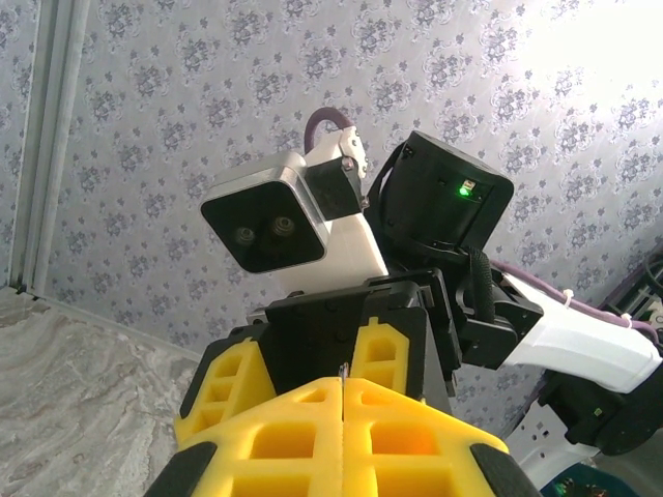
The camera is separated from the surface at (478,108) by 0.62 m.
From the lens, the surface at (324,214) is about 0.16 m away.
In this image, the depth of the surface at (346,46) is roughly 0.60 m.
